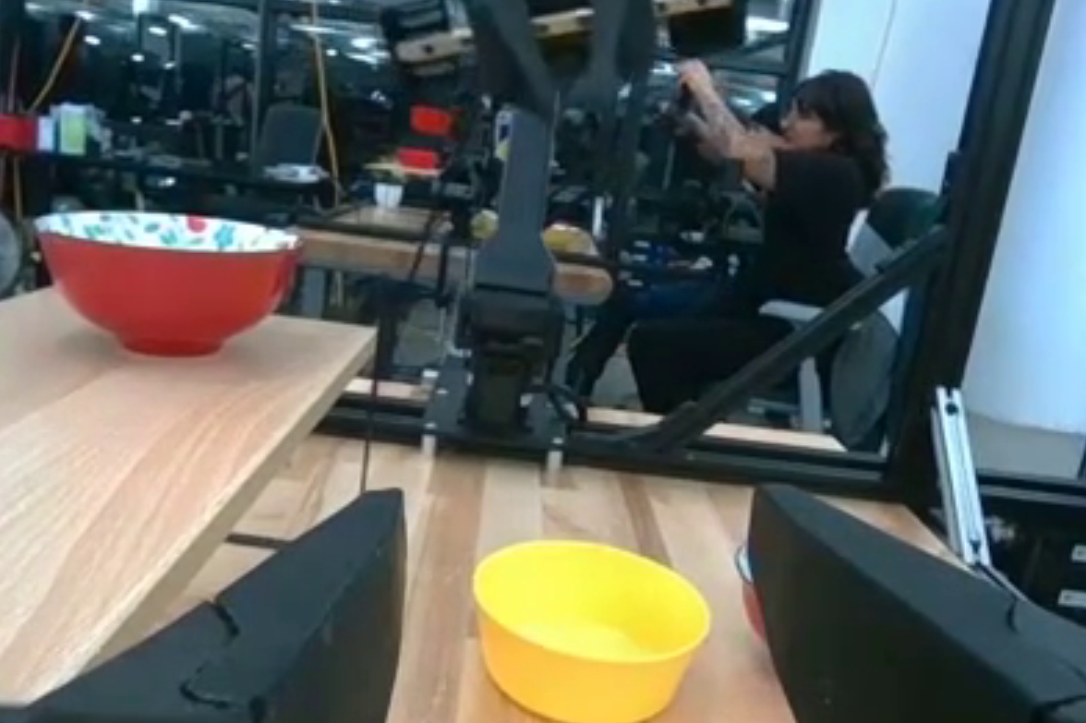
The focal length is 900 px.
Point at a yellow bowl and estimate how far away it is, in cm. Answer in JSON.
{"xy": [594, 619], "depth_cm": 50.5}
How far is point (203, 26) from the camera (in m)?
4.241
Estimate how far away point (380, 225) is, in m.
2.374
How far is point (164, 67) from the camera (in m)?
4.275
